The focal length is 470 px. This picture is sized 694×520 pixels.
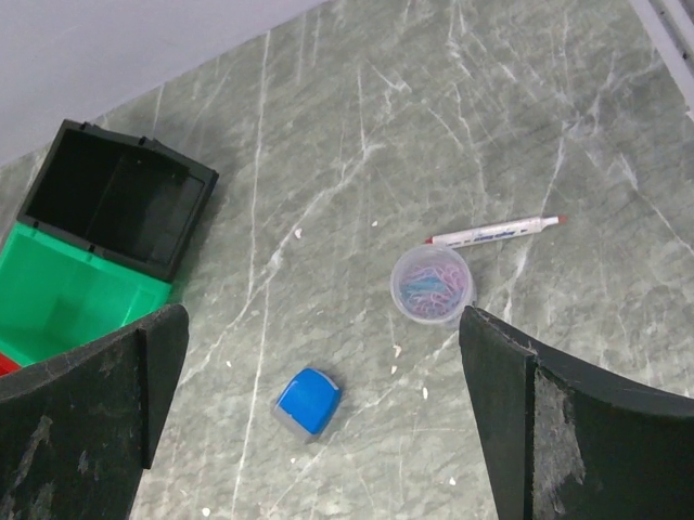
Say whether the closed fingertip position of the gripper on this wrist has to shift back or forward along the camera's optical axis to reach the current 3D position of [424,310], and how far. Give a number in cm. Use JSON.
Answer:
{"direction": "forward", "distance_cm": 20.0}

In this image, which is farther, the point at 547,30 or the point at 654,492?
the point at 547,30

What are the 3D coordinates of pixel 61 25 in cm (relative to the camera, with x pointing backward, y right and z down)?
(-47.8, -29.7, -24.4)

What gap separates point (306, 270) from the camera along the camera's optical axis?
0.444 metres

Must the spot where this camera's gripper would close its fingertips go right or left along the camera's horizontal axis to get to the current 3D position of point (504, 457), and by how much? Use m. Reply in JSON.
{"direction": "right", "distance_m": 0.045}

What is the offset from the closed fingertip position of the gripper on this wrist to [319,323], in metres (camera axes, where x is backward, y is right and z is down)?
(-0.278, -0.017, 0.039)

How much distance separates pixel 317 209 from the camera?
0.456 m

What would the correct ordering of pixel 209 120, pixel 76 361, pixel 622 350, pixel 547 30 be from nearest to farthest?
pixel 76 361
pixel 622 350
pixel 547 30
pixel 209 120

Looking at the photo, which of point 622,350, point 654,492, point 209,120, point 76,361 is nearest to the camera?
point 654,492

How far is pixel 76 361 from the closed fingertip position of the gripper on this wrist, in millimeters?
72

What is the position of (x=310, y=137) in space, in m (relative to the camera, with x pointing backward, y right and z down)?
(-0.479, -0.037, -0.126)

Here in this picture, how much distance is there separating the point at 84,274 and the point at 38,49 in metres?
0.250

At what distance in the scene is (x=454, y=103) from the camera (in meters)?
0.433

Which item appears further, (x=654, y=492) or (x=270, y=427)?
(x=270, y=427)

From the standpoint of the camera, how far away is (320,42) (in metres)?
0.504

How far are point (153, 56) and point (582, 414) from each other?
1.946 ft

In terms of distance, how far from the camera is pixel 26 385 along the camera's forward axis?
0.270 feet

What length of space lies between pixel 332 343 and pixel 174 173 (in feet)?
0.865

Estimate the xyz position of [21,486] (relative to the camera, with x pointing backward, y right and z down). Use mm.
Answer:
(-72, -51, 35)

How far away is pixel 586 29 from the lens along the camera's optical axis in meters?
0.408

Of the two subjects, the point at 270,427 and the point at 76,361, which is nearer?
the point at 76,361

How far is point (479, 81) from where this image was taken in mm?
430

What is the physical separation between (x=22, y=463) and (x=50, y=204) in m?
0.517

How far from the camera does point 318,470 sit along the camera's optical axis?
1.296 feet

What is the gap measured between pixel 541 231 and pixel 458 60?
0.185 metres

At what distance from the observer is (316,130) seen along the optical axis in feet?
1.571

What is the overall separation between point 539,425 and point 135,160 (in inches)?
21.69
